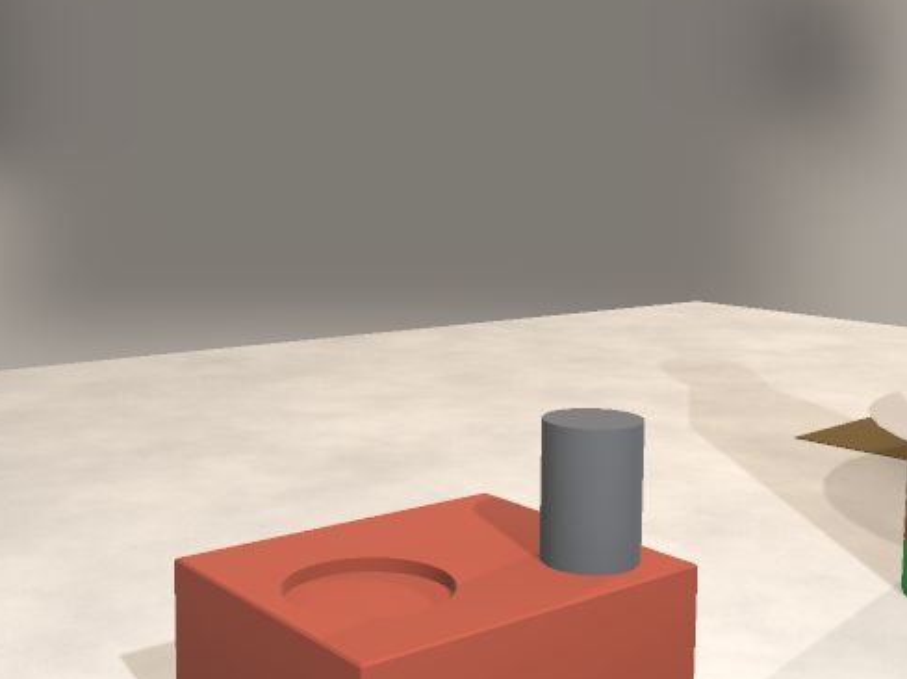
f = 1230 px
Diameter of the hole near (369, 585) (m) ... 0.03 m
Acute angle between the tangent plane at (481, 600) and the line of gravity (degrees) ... 90 deg
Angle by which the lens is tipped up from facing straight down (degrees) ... 82 deg
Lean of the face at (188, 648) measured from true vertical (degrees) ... 0 deg
